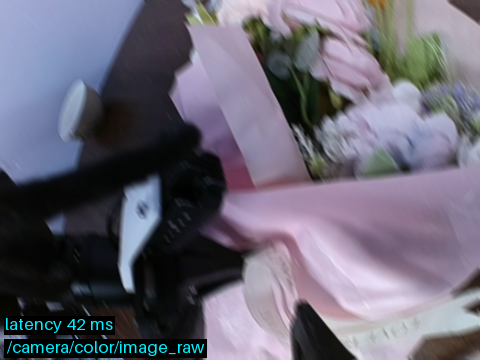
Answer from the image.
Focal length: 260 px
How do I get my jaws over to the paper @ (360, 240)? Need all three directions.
Right: 60 mm, up: 8 mm, forward: 36 mm.
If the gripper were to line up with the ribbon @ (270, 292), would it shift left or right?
Right.
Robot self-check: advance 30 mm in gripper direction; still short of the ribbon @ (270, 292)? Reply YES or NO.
YES.
